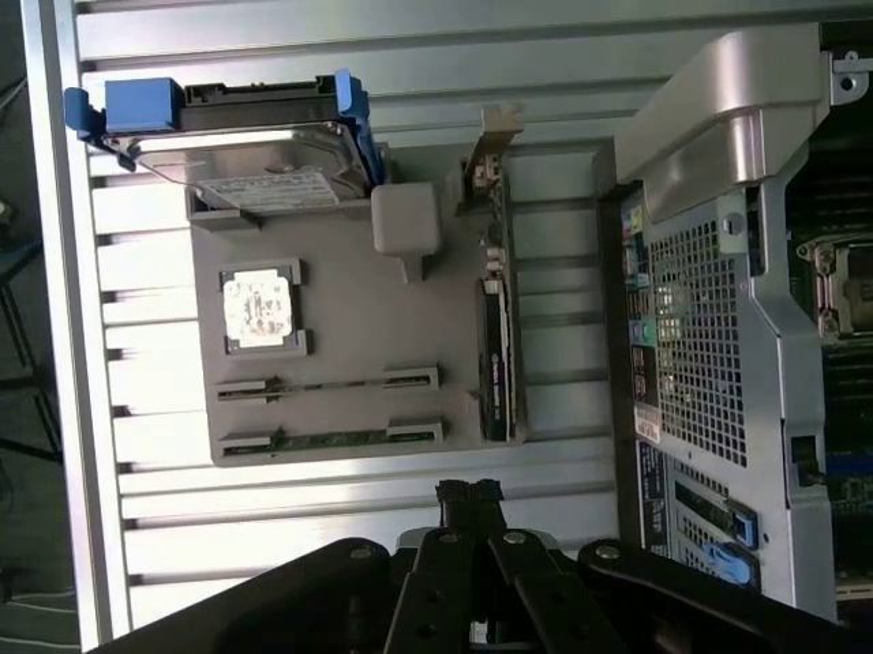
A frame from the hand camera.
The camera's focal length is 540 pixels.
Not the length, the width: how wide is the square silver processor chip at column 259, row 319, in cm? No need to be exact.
4 cm
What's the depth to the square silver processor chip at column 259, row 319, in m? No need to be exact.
0.35 m
